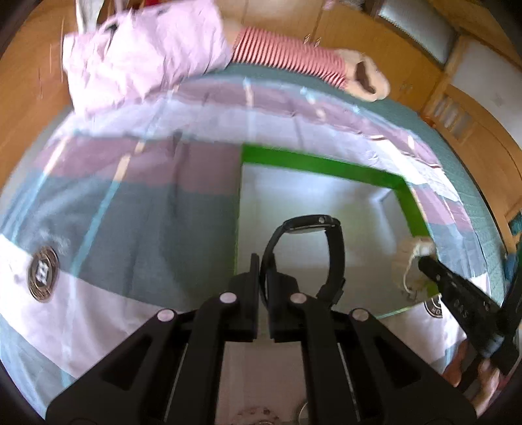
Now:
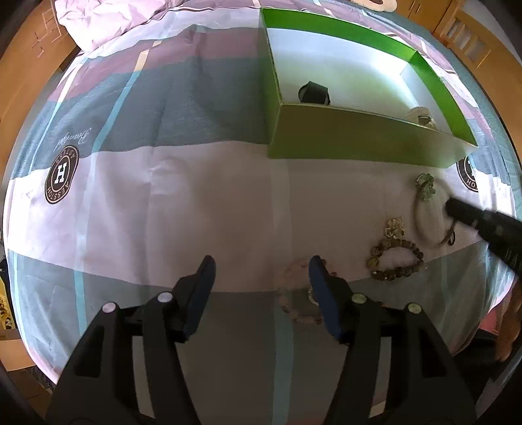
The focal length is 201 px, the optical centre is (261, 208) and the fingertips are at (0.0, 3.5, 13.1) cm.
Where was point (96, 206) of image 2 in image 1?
[78, 328]
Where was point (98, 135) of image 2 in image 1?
[76, 254]
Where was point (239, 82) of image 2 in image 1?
[212, 232]
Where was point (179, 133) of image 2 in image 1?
[150, 290]
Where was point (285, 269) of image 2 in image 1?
[237, 413]
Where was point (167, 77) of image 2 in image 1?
[143, 207]
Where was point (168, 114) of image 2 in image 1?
[140, 264]
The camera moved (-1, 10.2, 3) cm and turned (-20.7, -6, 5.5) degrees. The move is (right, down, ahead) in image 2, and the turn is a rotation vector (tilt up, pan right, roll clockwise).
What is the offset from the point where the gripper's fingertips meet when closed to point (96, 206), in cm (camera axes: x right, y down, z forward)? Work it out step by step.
Same point in image 1: (78, 328)
Lens distortion: too large to triangulate
Estimated depth ≈ 15.5 cm
Right of the camera ≈ -16.9 cm
Down from the camera ≈ -0.1 cm
From the fingertips = (right, down, depth) - fingertips = (-16.9, -0.1, 15.5) - (0.0, 3.5, 13.1) = (-16.9, -3.6, 2.4) cm
Between the fingers? no
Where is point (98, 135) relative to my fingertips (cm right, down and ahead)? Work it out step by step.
Same point in image 1: (76, 254)
Lens distortion: too large to triangulate
Estimated depth ≈ 17.7 cm
Right of the camera ≈ -20.4 cm
Down from the camera ≈ -9.1 cm
From the fingertips = (right, down, depth) - fingertips = (-20.4, -9.1, 17.7) - (0.0, 3.5, 13.1) = (-20.4, -12.6, 4.6) cm
Between the fingers? no
